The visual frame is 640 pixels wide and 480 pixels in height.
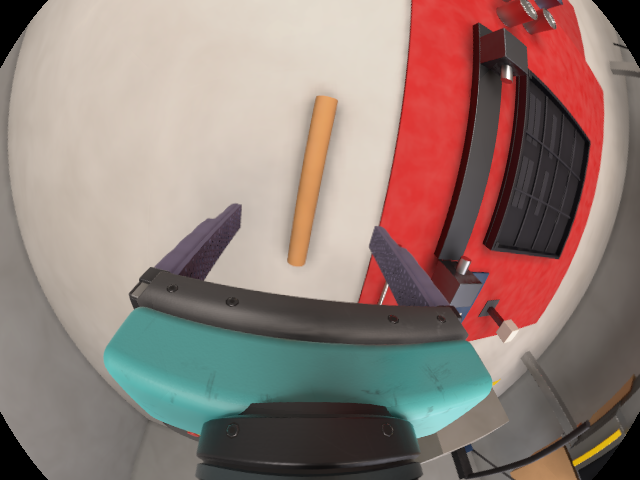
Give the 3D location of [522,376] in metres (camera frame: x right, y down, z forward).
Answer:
(1.896, 1.278, 1.117)

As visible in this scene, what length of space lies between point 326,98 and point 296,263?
0.289 metres

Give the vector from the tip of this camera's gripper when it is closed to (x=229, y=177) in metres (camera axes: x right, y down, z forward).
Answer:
(-0.152, -0.100, 0.155)

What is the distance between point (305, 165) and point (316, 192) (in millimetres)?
48

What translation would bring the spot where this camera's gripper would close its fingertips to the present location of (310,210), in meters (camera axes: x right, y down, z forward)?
(-0.004, -0.036, 0.155)

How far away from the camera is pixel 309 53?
0.899ft

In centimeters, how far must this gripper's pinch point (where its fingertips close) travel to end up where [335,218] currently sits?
20.5

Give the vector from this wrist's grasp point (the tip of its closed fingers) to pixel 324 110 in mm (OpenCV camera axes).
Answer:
(19, -183, 84)

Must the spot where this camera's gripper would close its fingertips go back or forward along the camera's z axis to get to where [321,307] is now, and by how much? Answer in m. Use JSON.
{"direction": "back", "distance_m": 0.132}

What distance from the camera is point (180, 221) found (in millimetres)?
391

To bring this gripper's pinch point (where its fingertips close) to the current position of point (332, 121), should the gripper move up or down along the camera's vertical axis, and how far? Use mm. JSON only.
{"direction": "up", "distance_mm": 172}

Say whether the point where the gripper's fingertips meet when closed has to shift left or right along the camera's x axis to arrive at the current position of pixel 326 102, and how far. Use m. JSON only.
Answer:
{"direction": "right", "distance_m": 0.022}

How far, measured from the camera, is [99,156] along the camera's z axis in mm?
302

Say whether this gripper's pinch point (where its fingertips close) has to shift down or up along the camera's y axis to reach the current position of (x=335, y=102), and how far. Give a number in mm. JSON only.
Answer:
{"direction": "up", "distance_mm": 199}

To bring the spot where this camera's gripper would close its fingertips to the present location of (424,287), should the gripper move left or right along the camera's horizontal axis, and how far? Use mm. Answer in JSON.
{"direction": "right", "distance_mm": 75}

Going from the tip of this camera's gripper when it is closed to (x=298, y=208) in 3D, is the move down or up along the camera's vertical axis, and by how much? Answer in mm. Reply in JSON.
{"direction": "up", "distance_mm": 39}

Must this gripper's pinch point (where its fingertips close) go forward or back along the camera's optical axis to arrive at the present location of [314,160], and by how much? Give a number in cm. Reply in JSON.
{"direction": "forward", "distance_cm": 11.8}

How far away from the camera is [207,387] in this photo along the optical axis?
39 millimetres

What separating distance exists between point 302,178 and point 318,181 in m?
0.026

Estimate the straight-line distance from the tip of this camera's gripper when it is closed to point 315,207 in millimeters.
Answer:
168
